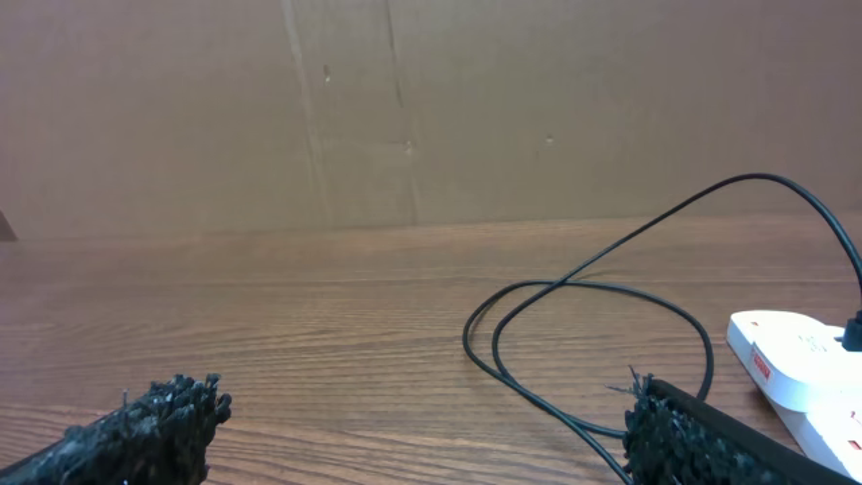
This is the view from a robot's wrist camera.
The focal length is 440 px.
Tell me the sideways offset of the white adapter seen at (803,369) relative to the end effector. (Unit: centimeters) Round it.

22 to the right

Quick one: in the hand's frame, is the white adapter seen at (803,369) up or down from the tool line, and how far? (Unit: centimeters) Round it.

10 down

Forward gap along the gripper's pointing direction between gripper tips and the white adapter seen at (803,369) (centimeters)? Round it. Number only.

13

